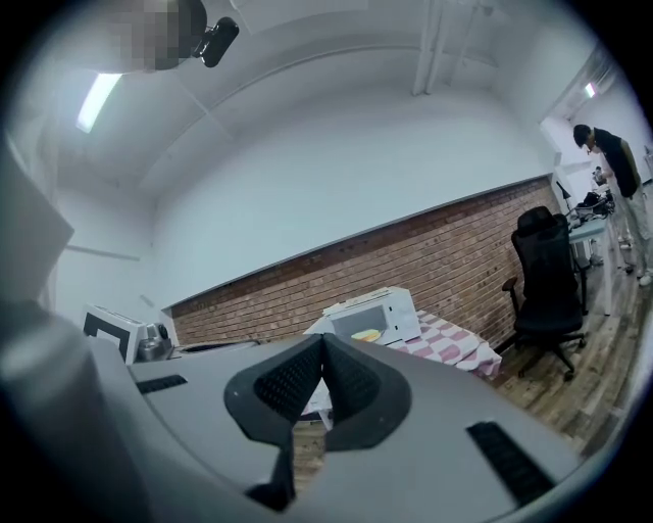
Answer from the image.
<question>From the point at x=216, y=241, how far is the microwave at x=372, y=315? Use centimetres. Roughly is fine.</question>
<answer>144 centimeters</answer>
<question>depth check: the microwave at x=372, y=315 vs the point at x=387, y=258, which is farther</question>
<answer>The point at x=387, y=258</answer>
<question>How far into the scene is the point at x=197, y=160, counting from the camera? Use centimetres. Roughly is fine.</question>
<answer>144 centimeters</answer>
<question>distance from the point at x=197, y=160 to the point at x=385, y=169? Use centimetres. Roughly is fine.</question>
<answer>224 centimeters</answer>
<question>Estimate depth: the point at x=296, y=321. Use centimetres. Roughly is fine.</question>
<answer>118 centimeters</answer>
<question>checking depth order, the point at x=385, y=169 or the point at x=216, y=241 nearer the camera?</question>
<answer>The point at x=385, y=169</answer>
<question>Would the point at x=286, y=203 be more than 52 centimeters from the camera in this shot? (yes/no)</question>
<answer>Yes</answer>
